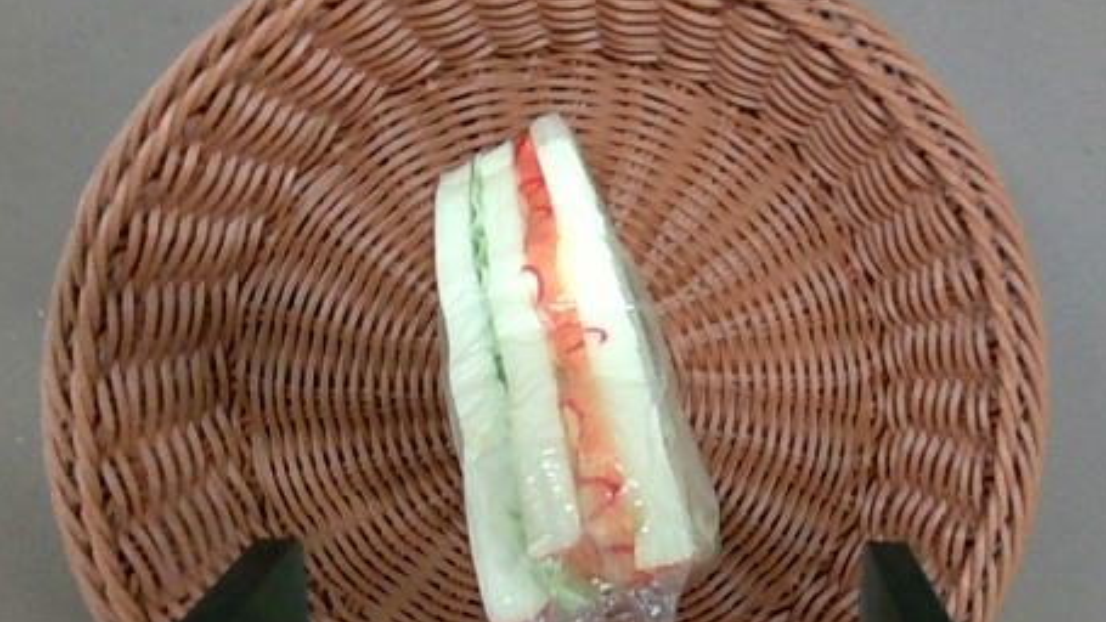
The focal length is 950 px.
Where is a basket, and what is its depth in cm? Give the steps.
Position in the image: (217, 268)
Edges: (44, 362), (1044, 362)
Apparent size = 1044 - 44 = 1000 px
Physical size ≈ 29.0 cm
Distance from the camera = focal length · physical size / apparent size = 950 · 29.0 / 1000 = 27.6 cm
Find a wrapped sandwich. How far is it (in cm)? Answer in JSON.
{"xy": [565, 389], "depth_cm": 22.5}
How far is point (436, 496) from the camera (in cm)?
31.6
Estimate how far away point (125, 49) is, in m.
0.316
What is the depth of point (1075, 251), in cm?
33.9
